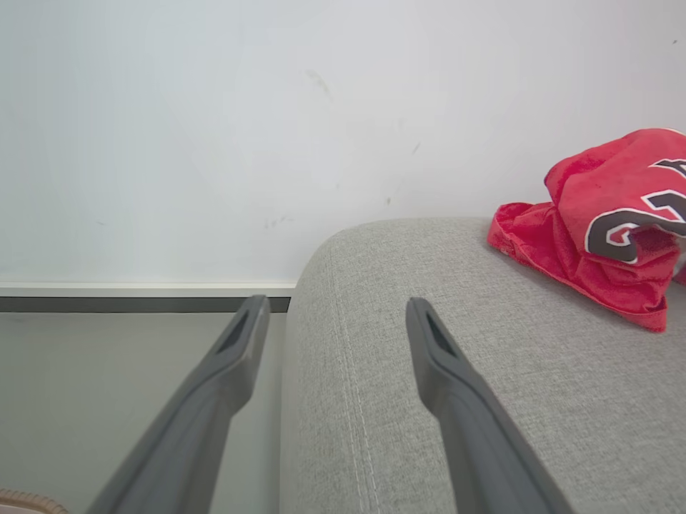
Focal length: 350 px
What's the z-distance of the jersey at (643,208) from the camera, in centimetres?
Somewhere near 19.4 centimetres.
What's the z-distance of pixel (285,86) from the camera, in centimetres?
Approximately 50.1 centimetres.
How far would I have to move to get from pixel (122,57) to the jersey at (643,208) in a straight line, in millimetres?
581 millimetres or so.
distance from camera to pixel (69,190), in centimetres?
I'd estimate 54.1 centimetres.
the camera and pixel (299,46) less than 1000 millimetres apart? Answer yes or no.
Yes.
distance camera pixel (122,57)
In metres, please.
Roughly 0.461 metres.
